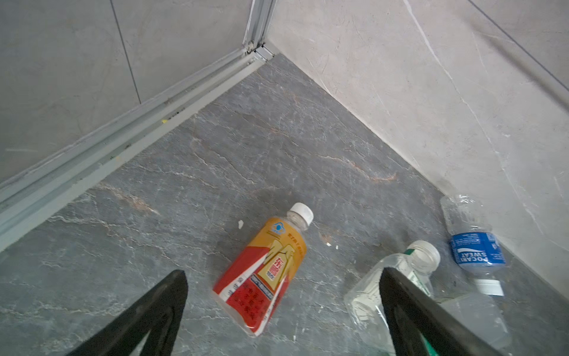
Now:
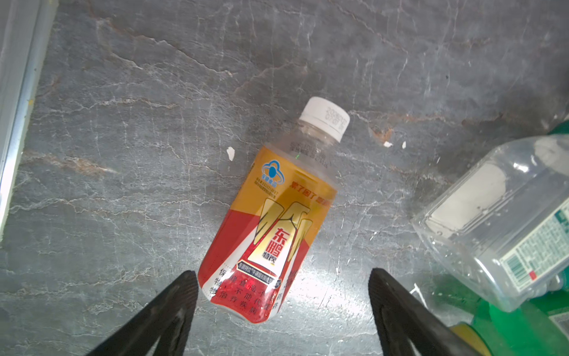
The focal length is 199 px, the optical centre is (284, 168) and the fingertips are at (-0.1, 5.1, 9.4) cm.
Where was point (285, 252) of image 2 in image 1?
[279, 274]
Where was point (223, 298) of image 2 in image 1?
[234, 300]
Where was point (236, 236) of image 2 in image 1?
[251, 258]
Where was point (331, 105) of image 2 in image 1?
[306, 207]
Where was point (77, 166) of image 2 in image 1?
[133, 202]
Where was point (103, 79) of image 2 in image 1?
[182, 161]
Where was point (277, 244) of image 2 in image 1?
[276, 268]
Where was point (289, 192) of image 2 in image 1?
[286, 238]
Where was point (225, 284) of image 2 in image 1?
[239, 289]
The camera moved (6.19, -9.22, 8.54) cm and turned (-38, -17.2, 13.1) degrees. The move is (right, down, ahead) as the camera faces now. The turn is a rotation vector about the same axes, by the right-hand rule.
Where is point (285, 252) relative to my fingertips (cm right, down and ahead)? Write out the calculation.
Match in image 1: (279, 274)
Lens distortion: small
Without the rotation = (279, 274) rotated by (38, 17.2, -13.1) degrees = (347, 126)
Parallax in y = 126 − 252 = -126 px
Pixels from centre = 126 − 168 = -42 px
Depth = (focal length × move down − pixels from centre × move ahead) / parallax = (199 × (-9.22) − (-42) × 8.54) / (-126) = (-1834.78 − (-358.68)) / (-126) = -1476.1 / (-126) = 11.7 cm
Right of the camera ≈ 0.1 cm
Down from the camera ≈ 4.6 cm
Offset = (right, down, depth) − fingertips = (0.1, 4.6, 11.7) − (-0.1, 5.1, 9.4) = (0.2, -0.5, 2.3) cm
If I closed now, would that point be between the fingertips? no
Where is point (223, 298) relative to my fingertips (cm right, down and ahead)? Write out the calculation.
Match in image 1: (234, 300)
Lens distortion: small
Without the rotation = (234, 300) rotated by (38, 17.2, -13.1) degrees = (311, 152)
Parallax in y = 152 − 298 = -146 px
Pixels from centre = 152 − 168 = -16 px
Depth = (focal length × move down − pixels from centre × move ahead) / parallax = (199 × (-9.22) − (-16) × 8.54) / (-146) = (-1834.78 − (-136.64)) / (-146) = -1698.14 / (-146) = 11.6 cm
Right of the camera ≈ -3.6 cm
Down from the camera ≈ 7.1 cm
Offset = (right, down, depth) − fingertips = (-3.6, 7.1, 11.6) − (-0.1, 5.1, 9.4) = (-3.5, 2.0, 2.2) cm
If I closed now, would that point be between the fingertips? no
